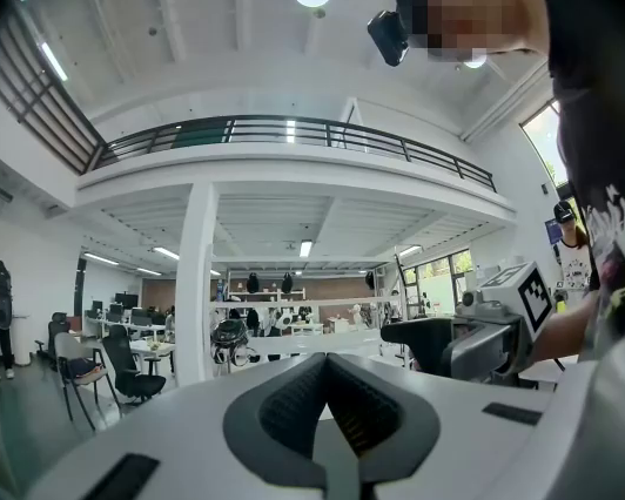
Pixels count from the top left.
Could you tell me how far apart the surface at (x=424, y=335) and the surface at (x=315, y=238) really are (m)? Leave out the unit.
3.46

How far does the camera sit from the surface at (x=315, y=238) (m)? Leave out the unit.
3.64

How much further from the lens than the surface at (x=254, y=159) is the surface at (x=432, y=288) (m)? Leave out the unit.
3.36

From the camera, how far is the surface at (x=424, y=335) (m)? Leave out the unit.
0.20

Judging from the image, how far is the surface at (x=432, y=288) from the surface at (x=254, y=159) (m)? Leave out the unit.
6.22

